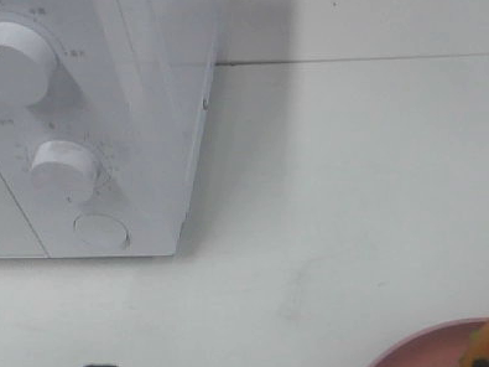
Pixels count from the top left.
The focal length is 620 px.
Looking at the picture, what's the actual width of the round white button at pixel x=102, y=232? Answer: roughly 34 mm
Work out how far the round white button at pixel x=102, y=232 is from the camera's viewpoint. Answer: roughly 411 mm
